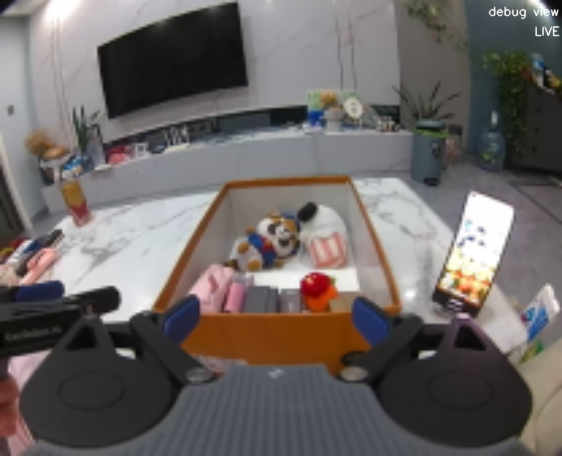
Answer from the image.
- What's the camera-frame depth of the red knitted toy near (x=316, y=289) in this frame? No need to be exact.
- 30 cm.
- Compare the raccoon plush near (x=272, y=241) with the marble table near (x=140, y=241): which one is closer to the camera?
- The raccoon plush.
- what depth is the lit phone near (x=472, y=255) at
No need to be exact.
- 27 cm.
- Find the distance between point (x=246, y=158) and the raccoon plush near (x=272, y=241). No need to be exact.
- 147 cm.
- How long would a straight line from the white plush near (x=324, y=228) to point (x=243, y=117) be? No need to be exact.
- 179 cm.
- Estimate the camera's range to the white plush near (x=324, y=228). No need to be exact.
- 39 cm.
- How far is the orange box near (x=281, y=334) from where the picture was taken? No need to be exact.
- 21 cm.
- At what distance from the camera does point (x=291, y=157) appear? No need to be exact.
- 174 cm.
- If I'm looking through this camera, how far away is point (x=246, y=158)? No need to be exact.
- 174 cm.
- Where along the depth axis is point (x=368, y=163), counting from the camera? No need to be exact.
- 175 cm.
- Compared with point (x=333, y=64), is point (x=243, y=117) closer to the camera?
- No.
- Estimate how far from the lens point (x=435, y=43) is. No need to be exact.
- 134 cm.
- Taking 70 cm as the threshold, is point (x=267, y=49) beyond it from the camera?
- Yes.
